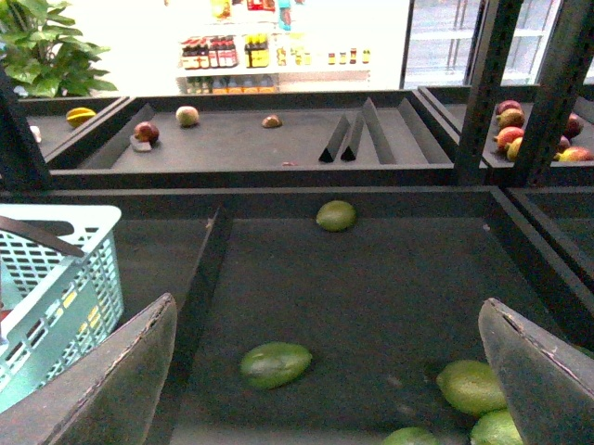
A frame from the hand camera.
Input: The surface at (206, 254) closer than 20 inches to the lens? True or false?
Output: false
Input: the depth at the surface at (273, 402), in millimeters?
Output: 497 millimeters
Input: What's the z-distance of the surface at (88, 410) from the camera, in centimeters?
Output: 6.4 centimeters
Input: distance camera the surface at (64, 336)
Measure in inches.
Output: 18.2 inches
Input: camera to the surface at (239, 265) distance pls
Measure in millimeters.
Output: 745 millimeters
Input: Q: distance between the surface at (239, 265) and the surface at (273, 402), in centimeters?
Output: 30.7 centimeters
